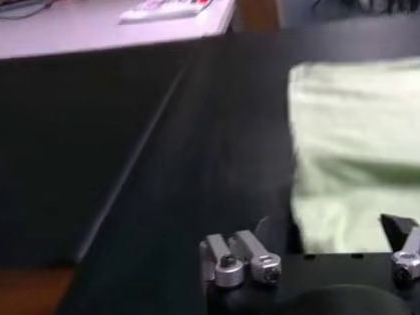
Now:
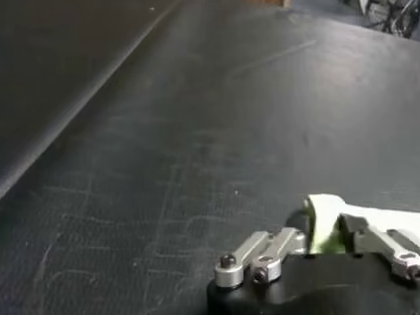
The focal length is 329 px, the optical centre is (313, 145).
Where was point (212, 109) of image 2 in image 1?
[227, 107]
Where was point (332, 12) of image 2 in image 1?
[337, 18]
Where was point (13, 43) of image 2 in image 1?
[107, 107]
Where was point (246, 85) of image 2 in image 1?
[247, 87]
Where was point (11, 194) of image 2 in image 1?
[131, 172]
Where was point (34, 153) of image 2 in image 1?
[135, 153]
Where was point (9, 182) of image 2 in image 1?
[129, 168]
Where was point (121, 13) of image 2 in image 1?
[160, 71]
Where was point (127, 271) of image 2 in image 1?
[195, 189]
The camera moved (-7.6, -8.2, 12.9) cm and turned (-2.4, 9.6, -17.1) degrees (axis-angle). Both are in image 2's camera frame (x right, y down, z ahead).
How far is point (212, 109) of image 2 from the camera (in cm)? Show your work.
Same point in image 1: (227, 107)
Lens distortion: small
Corrected for the turn = (227, 107) rotated by (2.4, -9.6, 17.1) degrees = (183, 57)
Disparity in y = 57 - 109 = -52 px
Pixels from centre = 57 - 145 = -88 px
Depth = (focal length * move down - pixels from centre * move ahead) / disparity = (329 * (-8.2) - (-88) * 12.9) / (-52) = (-2697.8 - (-1135.2)) / (-52) = -1562.6 / (-52) = 30.0 cm
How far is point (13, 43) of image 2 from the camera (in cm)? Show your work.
Same point in image 1: (107, 107)
Lens distortion: small
Corrected for the turn = (107, 107) rotated by (2.4, -9.6, 17.1) degrees = (45, 11)
Disparity in x = 45 - 13 = 32 px
Pixels from centre = 45 - 313 = -268 px
Depth = (focal length * move right - pixels from centre * move ahead) / disparity = (329 * (-7.6) - (-268) * 12.9) / 32 = (-2500.4 - (-3457.2)) / 32 = 956.8 / 32 = 29.9 cm
